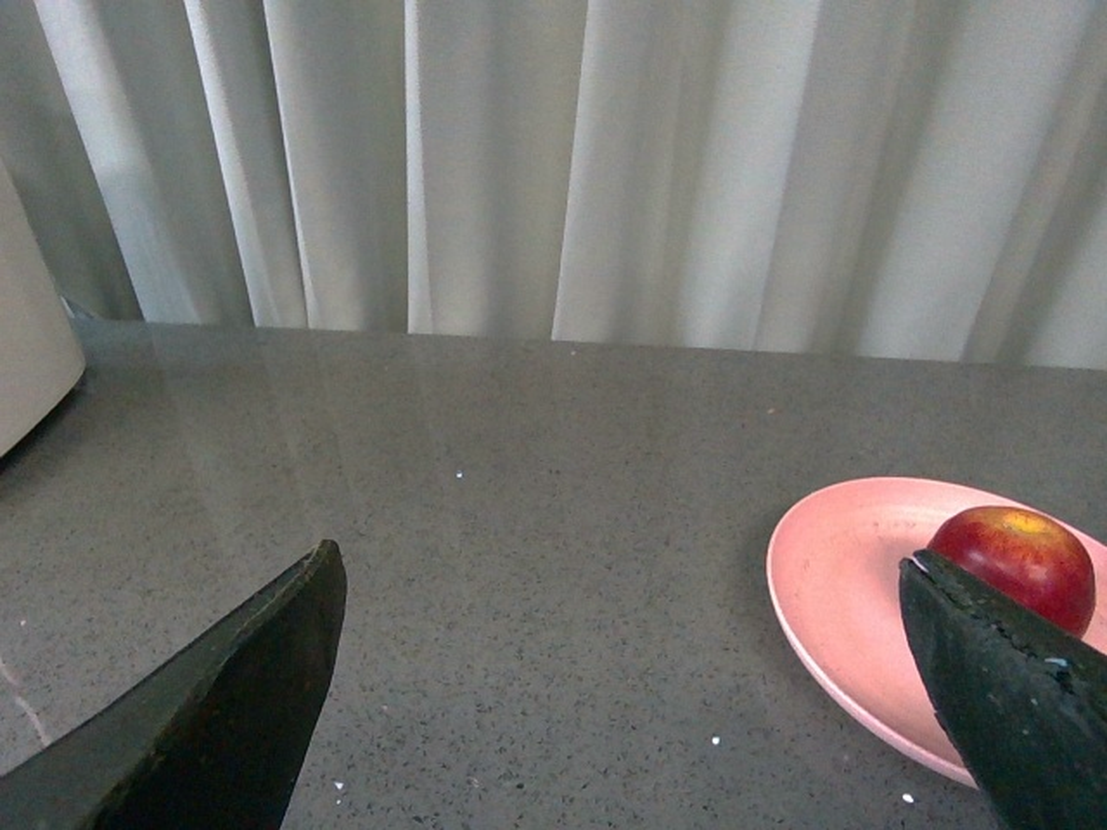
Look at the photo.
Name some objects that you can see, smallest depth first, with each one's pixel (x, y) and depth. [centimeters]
- red apple: [1026, 555], 34.8 cm
- pink plate: [832, 561], 44.1 cm
- white curtain: [917, 178], 61.9 cm

